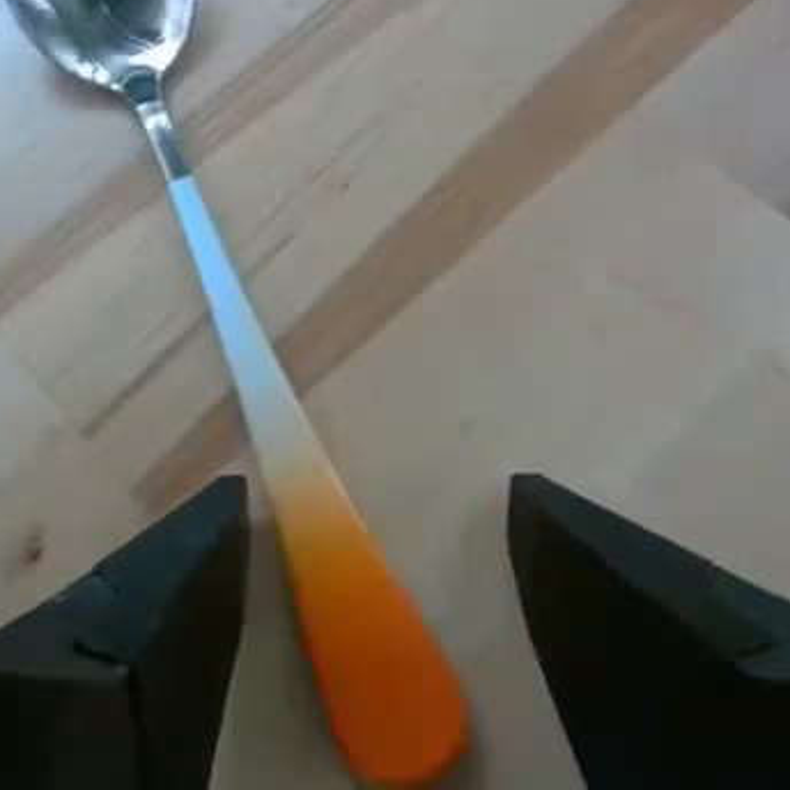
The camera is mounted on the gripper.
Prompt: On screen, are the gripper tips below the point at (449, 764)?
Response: No

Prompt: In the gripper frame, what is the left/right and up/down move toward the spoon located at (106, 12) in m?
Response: 0.043 metres to the left, then 0.070 metres up

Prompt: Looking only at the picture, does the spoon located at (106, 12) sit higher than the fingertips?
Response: Yes

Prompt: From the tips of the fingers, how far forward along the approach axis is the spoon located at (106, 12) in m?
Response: Approx. 0.032 metres

